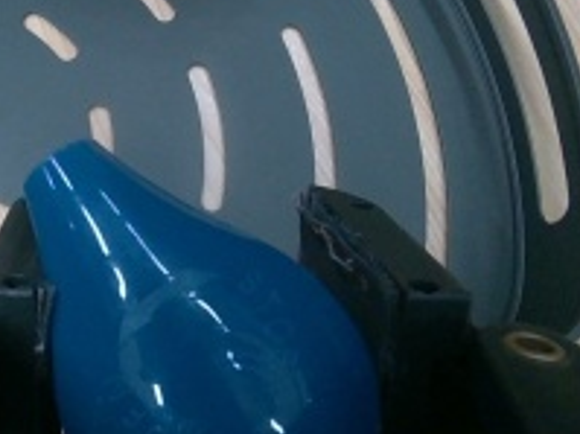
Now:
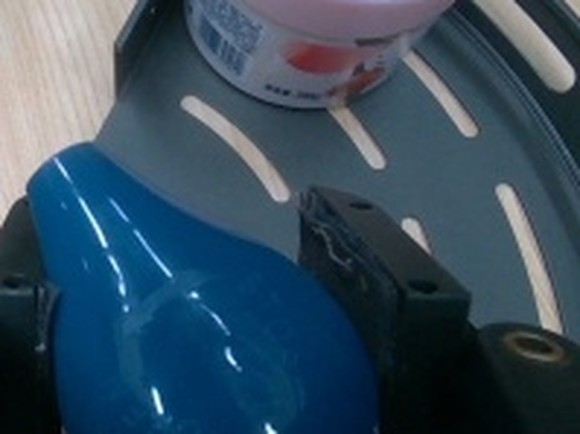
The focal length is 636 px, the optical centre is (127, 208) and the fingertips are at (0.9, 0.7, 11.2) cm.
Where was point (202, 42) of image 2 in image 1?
out of view
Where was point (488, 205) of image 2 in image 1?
[364, 13]
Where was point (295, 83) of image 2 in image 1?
out of view
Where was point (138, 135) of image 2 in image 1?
out of view
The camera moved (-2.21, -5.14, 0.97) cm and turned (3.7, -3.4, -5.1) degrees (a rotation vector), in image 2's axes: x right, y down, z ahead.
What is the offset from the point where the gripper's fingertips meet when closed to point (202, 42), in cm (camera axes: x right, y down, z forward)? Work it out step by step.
Match in image 1: out of view, so can't triangulate
Depth ~ 24.3 cm
Right of the camera = (x - centre x) * depth / focal length = (202 - 127) * 24.3 / 636 = 2.9 cm
Down from the camera = (y - centre y) * depth / focal length = (42 - 208) * 24.3 / 636 = -6.3 cm
Offset = (right, down, depth) - fingertips = (2.9, -6.3, 24.3) - (0.9, 0.7, 11.2) = (2.0, -7.0, 13.1) cm
Between the fingers? no
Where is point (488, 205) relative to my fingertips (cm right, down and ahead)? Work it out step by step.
Match in image 1: (364, 13)
Lens distortion: small
Corrected for the turn = (364, 13) rotated by (-3.7, 3.4, 5.1) degrees = (418, 76)
Disparity in y = 76 - 205 = -129 px
Pixels from centre = 76 - 208 = -132 px
Depth = (focal length * move down - pixels from centre * move ahead) / disparity = (636 * (-5.14) - (-132) * 0.97) / (-129) = (-3269.04 - (-128.04)) / (-129) = -3141 / (-129) = 24.3 cm
Right of the camera = (x - centre x) * depth / focal length = (488 - 127) * 24.3 / 636 = 13.8 cm
Down from the camera = (y - centre y) * depth / focal length = (205 - 208) * 24.3 / 636 = -0.1 cm
Offset = (right, down, depth) - fingertips = (13.8, -0.1, 24.3) - (0.9, 0.7, 11.2) = (12.9, -0.8, 13.1) cm
Between the fingers? no
